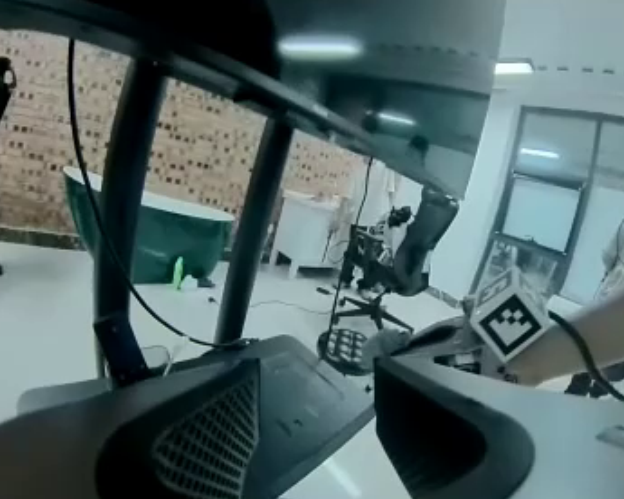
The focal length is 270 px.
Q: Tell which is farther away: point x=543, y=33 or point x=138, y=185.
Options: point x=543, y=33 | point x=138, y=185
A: point x=543, y=33
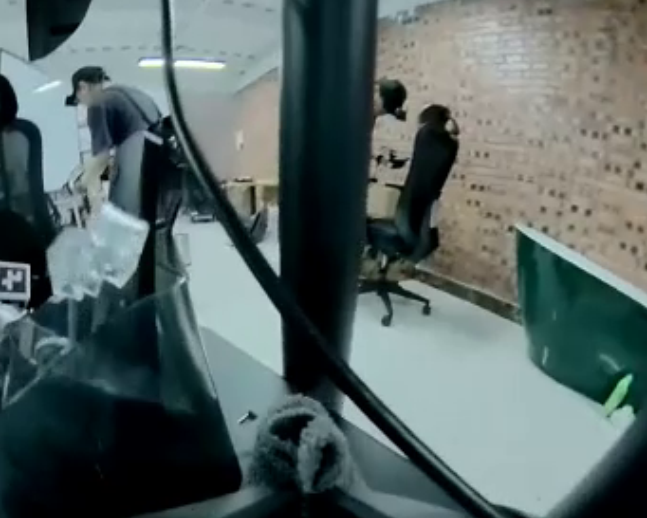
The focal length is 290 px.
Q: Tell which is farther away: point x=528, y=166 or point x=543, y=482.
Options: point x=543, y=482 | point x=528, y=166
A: point x=528, y=166
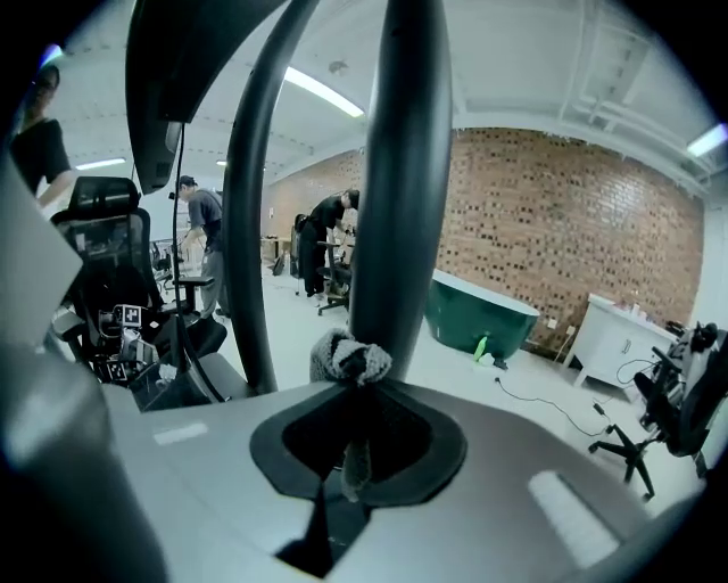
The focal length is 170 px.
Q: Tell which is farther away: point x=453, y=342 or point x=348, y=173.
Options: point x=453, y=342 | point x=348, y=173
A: point x=348, y=173
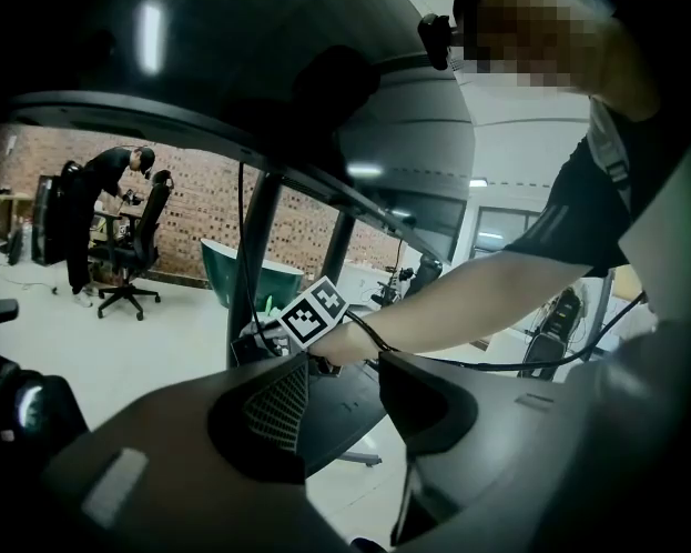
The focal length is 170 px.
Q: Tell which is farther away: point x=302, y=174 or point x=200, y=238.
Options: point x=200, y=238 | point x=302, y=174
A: point x=200, y=238
